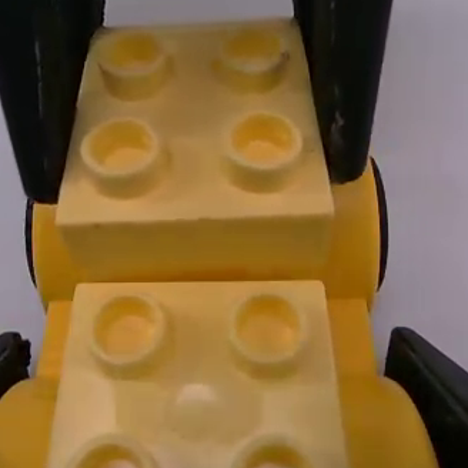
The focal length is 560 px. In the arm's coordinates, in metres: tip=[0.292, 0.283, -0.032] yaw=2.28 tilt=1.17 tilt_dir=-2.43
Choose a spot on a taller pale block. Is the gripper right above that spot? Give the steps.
Taller pale block: pixel (194, 123)
Going straight down, the gripper lands at: (208, 364)
Gap right in the image: about -0.001 m
Gap up in the image: about 0.014 m
Image right, in the arm's axes = (cos(yaw), sin(yaw)) = (cos(2.28), sin(2.28)) = (-0.651, 0.759)
Image up, in the arm's axes = (-sin(yaw), cos(yaw)) = (-0.759, -0.651)
Move = gap right * image right + gap up * image up = -0.001 * (-0.651, 0.759) + 0.014 * (-0.759, -0.651) = (-0.010, -0.010) m
Goal = tip + move = (0.292, 0.283) + (-0.010, -0.010) = (0.282, 0.273) m
Distance to move = sqrt((-0.010)^2 + (-0.010)^2) = 0.014 m
Lined up (within 0.02 m)? 0.014 < 0.02, so yes
